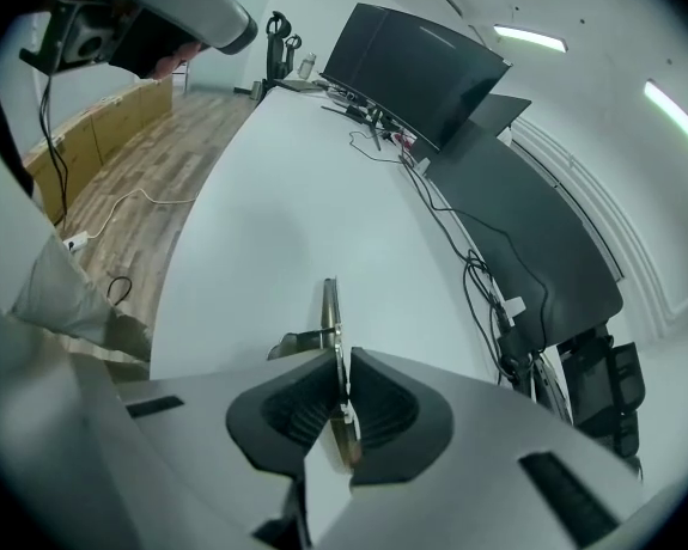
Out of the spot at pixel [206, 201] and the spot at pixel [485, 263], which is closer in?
The spot at pixel [206, 201].
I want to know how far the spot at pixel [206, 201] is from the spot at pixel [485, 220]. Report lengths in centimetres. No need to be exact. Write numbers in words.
Fifty-seven centimetres.
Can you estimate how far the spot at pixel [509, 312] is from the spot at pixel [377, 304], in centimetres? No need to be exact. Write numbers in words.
Thirty-six centimetres.
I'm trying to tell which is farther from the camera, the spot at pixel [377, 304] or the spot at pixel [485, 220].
The spot at pixel [485, 220].
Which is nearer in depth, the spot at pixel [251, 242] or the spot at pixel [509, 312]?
The spot at pixel [251, 242].
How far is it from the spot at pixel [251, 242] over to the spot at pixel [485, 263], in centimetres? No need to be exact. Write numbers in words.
Fifty centimetres.
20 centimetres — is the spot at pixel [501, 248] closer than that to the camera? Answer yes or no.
No.
